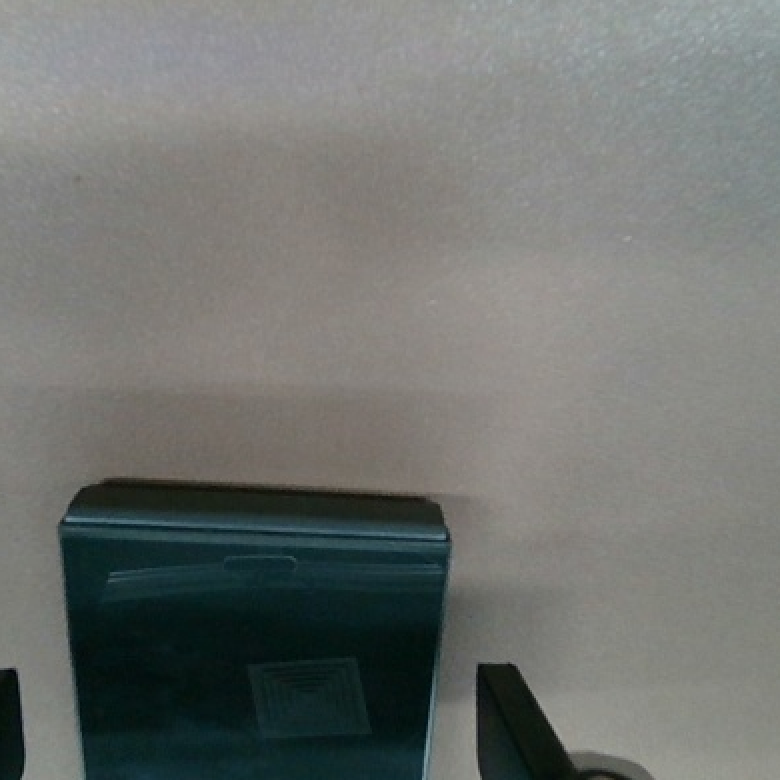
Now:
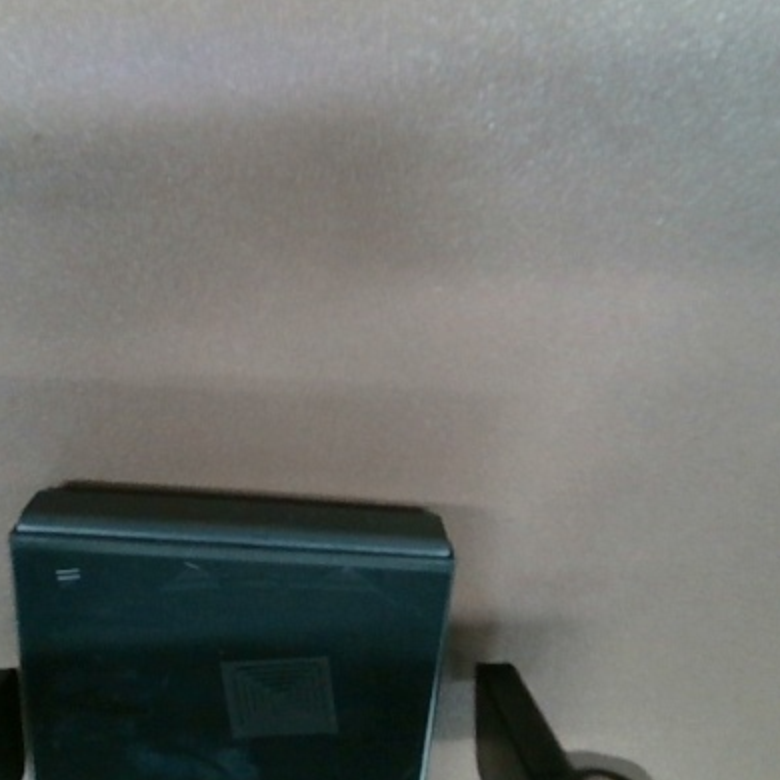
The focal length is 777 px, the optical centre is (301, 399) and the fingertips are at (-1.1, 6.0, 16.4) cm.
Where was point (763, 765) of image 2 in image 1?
[744, 731]
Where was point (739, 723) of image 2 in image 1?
[720, 691]
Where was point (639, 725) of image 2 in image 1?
[627, 691]
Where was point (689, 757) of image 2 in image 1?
[674, 722]
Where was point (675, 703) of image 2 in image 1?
[659, 672]
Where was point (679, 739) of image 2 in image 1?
[664, 704]
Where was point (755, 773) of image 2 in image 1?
[737, 738]
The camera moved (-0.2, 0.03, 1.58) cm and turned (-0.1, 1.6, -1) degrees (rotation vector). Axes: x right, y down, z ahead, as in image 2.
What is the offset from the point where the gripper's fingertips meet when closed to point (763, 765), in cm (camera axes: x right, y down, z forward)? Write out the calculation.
In image 1: (744, 731)
Lens distortion: small
With the camera's turn undone = (744, 731) rotated by (0.1, -1.6, 1) degrees = (710, 732)
Disparity in x = 710 - 763 = -53 px
Pixels from centre = 710 - 301 = 409 px
Depth = (focal length · move right - pixels from centre · move ahead) / disparity = (777 · (-0.2) - 409 · 1.58) / (-53) = (-155.4 - 646.22) / (-53) = -801.62 / (-53) = 15.1 cm
Right of the camera = (x - centre x) · depth / focal length = (763 - 301) · 15.1 / 777 = 9.0 cm
Down from the camera = (y - centre y) · depth / focal length = (765 - 399) · 15.1 / 777 = 7.1 cm
Offset = (right, down, depth) - fingertips = (9.0, 7.1, 15.1) - (-1.1, 6.0, 16.4) = (10.1, 1.1, -1.3) cm
Would the fingertips close on that exact spot? no
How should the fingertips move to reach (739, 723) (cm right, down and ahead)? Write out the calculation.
In image 1: (720, 691)
Lens distortion: small
With the camera's turn undone = (720, 691) rotated by (0.1, -1.6, 1) degrees = (687, 692)
Disparity in x = 687 - 739 = -52 px
Pixels from centre = 687 - 301 = 386 px
Depth = (focal length · move right - pixels from centre · move ahead) / disparity = (777 · (-0.2) - 386 · 1.58) / (-52) = (-155.4 - 609.88) / (-52) = -765.28 / (-52) = 14.7 cm
Right of the camera = (x - centre x) · depth / focal length = (739 - 301) · 14.7 / 777 = 8.3 cm
Down from the camera = (y - centre y) · depth / focal length = (723 - 399) · 14.7 / 777 = 6.1 cm
Offset = (right, down, depth) - fingertips = (8.3, 6.1, 14.7) - (-1.1, 6.0, 16.4) = (9.4, 0.1, -1.7) cm
Would the fingertips close on that exact spot? no
